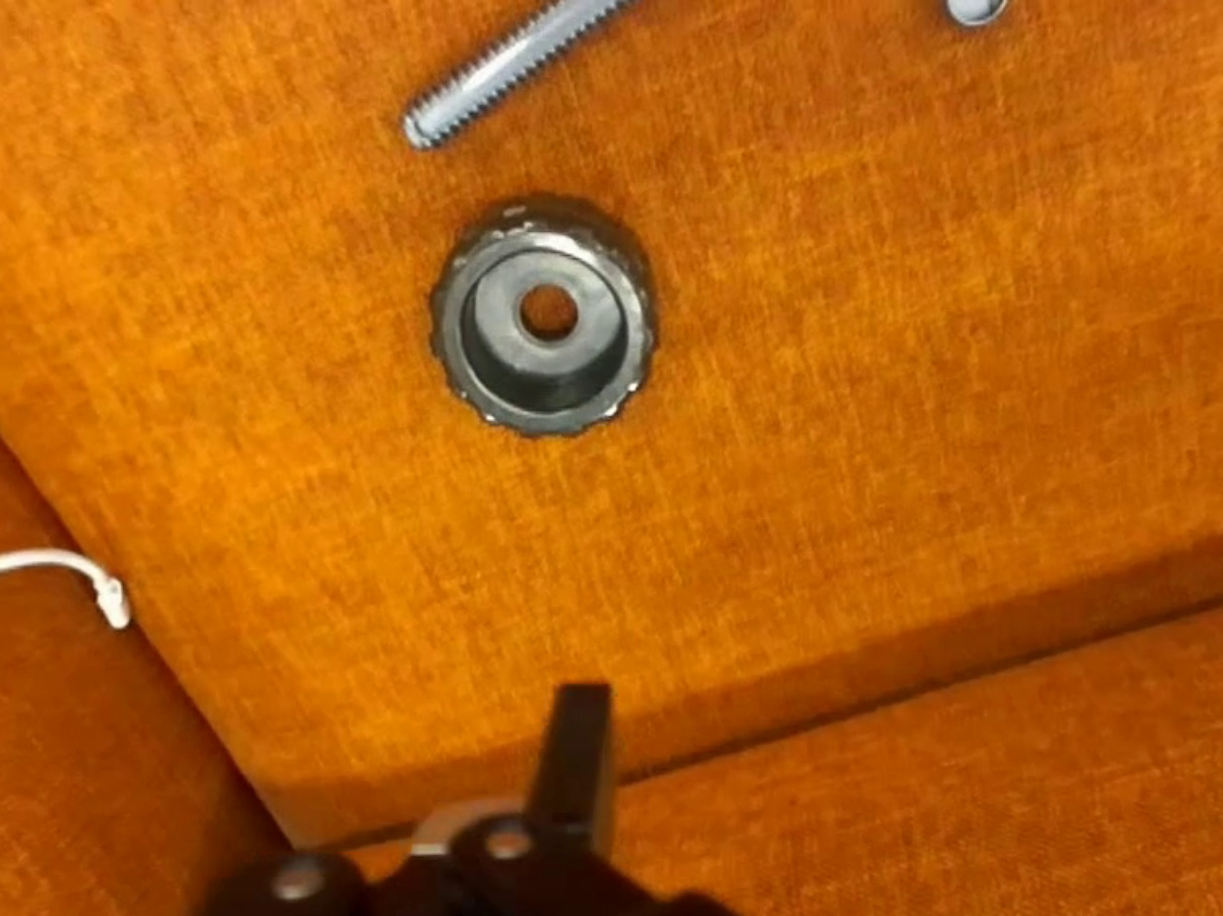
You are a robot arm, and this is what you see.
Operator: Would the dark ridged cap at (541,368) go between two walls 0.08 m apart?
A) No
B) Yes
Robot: B
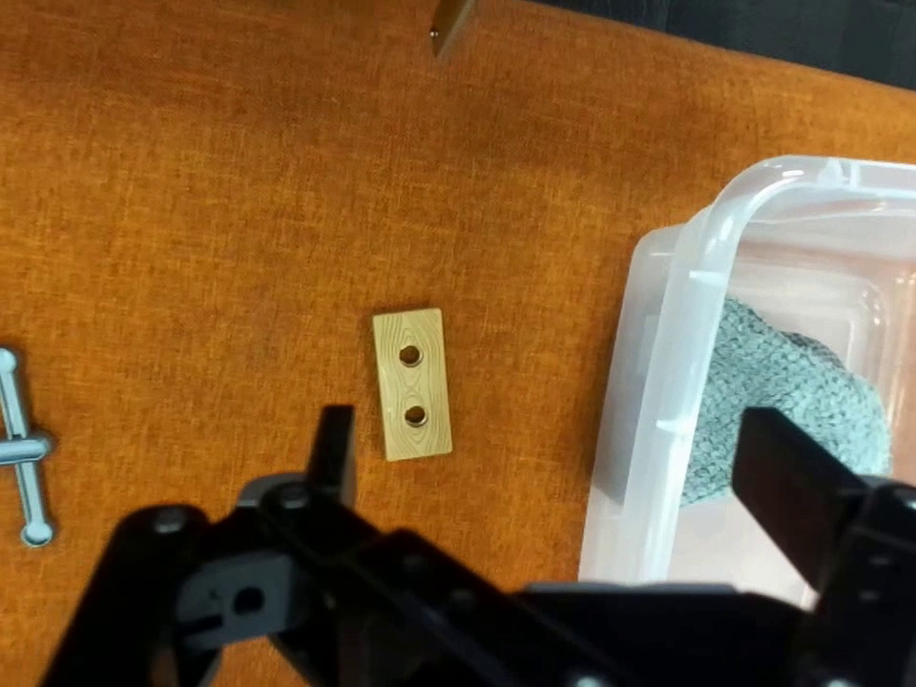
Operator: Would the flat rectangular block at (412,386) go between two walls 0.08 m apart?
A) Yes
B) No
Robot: A
